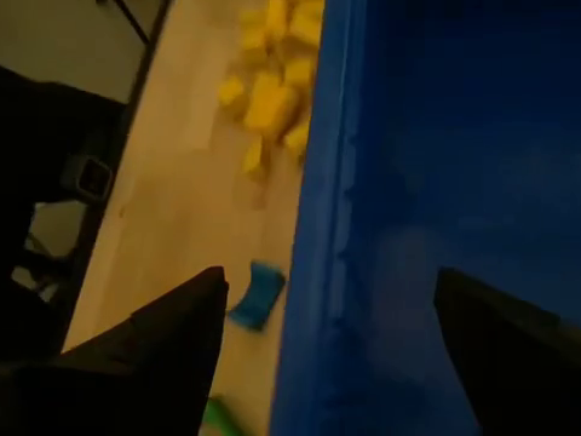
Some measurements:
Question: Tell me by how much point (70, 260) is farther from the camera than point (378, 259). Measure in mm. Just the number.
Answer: 88

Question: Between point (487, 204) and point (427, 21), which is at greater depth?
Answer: point (427, 21)

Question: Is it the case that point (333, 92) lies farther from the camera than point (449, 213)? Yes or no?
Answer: no

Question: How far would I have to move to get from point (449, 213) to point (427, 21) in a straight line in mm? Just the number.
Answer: 241

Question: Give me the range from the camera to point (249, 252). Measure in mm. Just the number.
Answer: 407

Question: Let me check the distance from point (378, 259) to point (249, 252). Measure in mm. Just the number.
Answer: 130

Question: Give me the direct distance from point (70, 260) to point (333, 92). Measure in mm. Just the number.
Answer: 389

